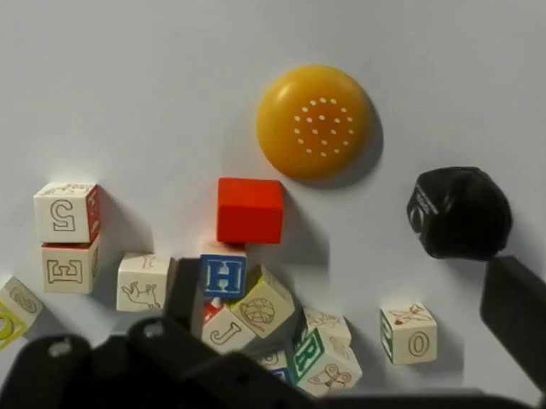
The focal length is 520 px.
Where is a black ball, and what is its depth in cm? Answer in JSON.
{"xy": [458, 210], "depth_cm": 30.1}
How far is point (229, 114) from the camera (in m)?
0.324
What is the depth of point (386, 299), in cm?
36.9
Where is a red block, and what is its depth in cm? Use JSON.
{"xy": [251, 210], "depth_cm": 31.2}
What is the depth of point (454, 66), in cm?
31.9
